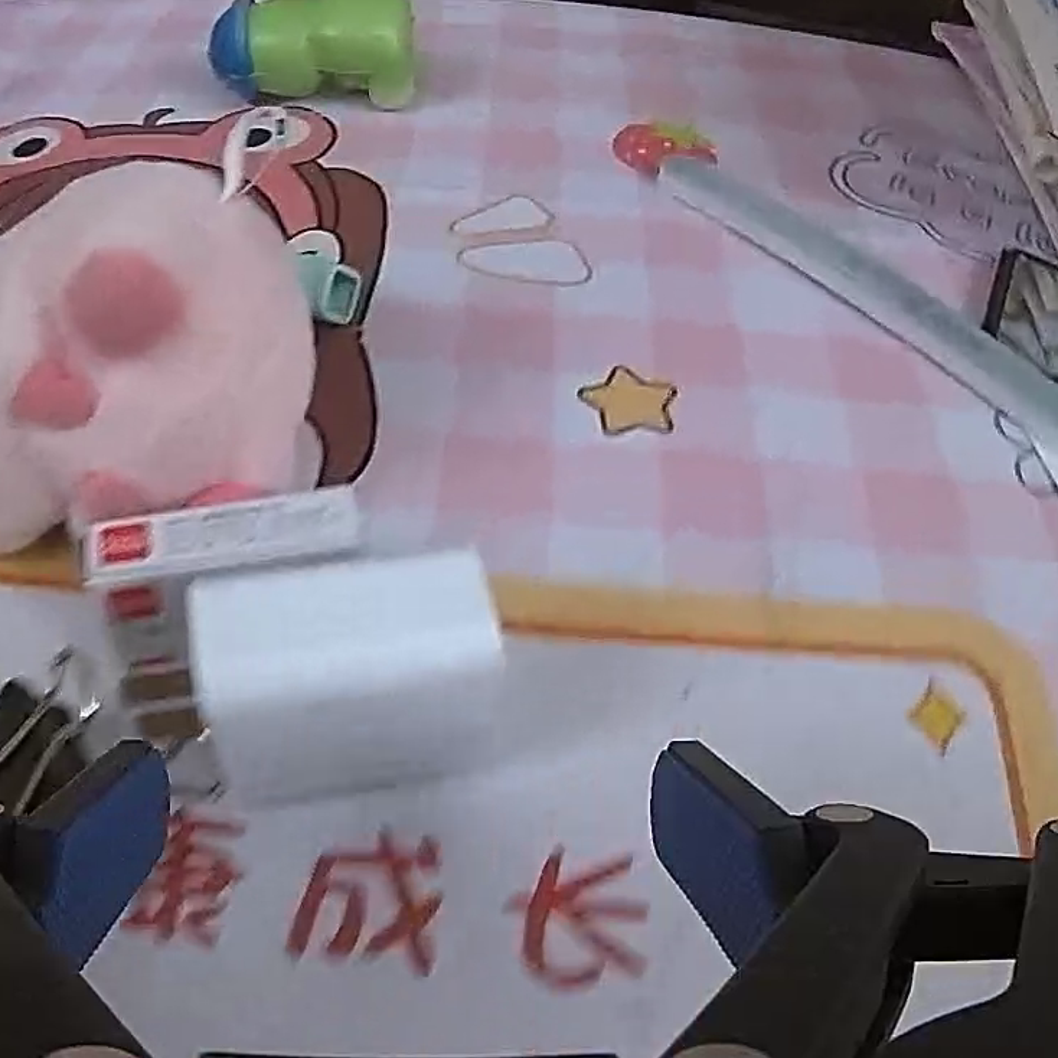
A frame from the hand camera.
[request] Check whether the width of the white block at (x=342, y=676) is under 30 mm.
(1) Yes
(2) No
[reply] 2
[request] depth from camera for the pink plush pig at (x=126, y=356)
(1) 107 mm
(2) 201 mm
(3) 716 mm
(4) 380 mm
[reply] 2
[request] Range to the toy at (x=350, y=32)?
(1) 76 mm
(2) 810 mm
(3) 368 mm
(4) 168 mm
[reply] 3
